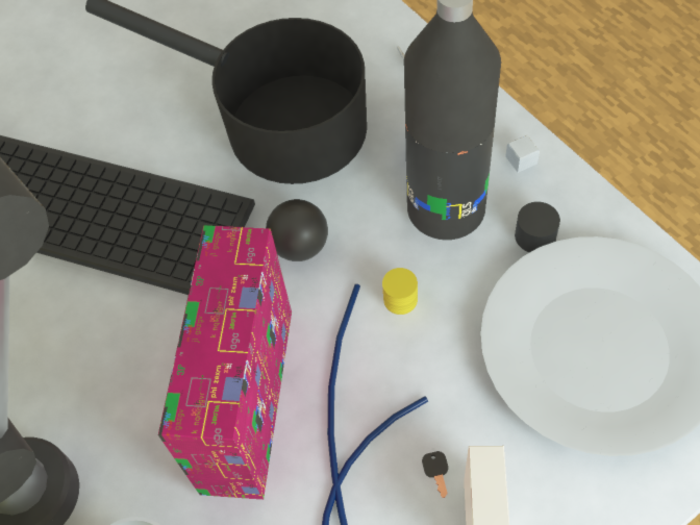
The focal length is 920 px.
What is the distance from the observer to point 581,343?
3.030ft

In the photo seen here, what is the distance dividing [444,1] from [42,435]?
22.32 inches

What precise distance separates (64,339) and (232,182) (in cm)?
25.5

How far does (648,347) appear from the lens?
0.92 m

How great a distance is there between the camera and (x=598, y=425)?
2.861 feet

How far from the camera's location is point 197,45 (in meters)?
1.04

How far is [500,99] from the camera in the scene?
1100 millimetres

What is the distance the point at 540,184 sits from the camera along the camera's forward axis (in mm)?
1032

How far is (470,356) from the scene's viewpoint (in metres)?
0.93

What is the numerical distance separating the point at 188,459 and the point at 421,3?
1.59 metres

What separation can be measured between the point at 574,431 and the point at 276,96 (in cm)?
53.7

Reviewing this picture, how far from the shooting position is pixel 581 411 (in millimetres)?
884

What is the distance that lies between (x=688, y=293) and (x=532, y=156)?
229 millimetres

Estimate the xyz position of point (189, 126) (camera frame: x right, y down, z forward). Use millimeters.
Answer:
(-193, -163, 1109)

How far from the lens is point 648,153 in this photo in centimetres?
187.4

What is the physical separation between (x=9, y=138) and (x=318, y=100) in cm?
36.8

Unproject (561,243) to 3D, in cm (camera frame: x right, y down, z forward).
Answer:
(22.4, -2.0, 96.3)

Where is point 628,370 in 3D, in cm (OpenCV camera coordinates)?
(27.8, 10.7, 90.5)
